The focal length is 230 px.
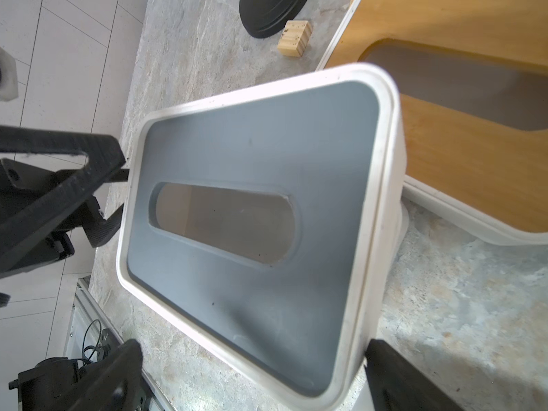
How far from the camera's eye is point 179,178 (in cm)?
12.9

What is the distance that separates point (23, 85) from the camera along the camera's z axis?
0.447 meters

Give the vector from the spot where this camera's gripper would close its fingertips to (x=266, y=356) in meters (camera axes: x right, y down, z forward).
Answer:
(0.005, 0.003, 0.001)

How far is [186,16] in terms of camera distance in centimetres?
44.7

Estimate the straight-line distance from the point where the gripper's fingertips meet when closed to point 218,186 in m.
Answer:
0.073

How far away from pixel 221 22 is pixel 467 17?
1.148ft

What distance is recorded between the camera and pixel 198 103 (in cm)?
12.7

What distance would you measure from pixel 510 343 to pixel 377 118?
0.189 meters

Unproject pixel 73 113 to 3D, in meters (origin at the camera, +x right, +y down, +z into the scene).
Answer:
(-0.480, -0.205, 0.519)

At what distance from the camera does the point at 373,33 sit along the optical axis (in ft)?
0.617

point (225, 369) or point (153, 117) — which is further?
point (225, 369)

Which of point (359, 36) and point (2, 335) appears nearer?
point (359, 36)

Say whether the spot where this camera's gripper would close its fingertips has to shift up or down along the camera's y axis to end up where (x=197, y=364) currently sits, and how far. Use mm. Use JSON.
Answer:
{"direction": "down", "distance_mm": 160}

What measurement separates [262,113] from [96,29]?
679 mm

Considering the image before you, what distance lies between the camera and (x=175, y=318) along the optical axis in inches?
4.34

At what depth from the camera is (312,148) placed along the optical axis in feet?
0.315

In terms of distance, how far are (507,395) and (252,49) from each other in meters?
0.416

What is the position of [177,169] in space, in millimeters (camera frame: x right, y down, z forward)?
(-57, -19, 131)

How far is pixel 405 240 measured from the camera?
208mm

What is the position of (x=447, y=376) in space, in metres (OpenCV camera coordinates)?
(0.130, 0.121, 0.180)

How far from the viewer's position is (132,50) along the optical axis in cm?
58.9

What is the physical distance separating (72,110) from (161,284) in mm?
625

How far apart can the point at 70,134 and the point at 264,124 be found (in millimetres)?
103

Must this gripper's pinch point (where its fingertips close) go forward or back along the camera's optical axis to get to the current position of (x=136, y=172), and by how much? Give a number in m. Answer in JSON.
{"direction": "forward", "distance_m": 0.053}

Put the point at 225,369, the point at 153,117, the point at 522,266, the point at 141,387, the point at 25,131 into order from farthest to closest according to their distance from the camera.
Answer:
the point at 141,387 → the point at 225,369 → the point at 522,266 → the point at 153,117 → the point at 25,131

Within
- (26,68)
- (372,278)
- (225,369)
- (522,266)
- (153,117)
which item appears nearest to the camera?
(372,278)
